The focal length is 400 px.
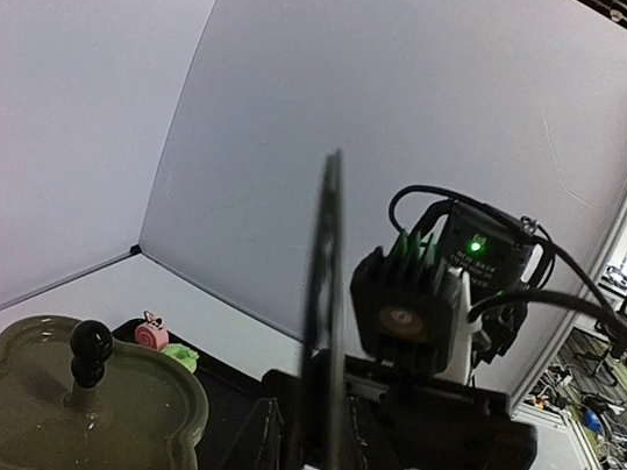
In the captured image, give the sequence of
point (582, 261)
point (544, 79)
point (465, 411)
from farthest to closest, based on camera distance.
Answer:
point (582, 261) → point (544, 79) → point (465, 411)

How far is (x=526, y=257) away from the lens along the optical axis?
0.204 meters

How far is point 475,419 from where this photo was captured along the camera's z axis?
158 mm

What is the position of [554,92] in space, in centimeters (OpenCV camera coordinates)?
(50.8, -29.2, 69.1)

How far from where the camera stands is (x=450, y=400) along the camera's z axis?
0.172 metres

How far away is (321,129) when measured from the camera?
82.1 centimetres

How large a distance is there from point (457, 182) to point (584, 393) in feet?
12.153

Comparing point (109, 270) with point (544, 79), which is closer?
point (544, 79)

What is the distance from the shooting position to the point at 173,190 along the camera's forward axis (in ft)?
3.065

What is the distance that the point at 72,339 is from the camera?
0.212 meters

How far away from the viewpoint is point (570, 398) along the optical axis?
9.516 ft

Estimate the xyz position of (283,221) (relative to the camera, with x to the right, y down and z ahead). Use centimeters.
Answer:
(-6.8, -3.0, 89.0)

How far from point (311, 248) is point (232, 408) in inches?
15.84

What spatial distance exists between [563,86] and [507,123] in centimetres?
15.9

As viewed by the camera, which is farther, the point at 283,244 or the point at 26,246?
the point at 283,244

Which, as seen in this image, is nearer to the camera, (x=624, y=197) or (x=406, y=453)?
(x=406, y=453)

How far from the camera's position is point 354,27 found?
75.2 centimetres

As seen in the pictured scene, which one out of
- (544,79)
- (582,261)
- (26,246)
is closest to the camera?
(26,246)

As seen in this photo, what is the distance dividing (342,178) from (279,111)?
7.91 inches

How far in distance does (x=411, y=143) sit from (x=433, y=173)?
78 millimetres

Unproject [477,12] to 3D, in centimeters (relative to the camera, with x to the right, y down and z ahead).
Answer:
(34.4, -45.9, 68.7)

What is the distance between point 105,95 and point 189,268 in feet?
1.595

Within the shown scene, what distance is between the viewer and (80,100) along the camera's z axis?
22.96 inches
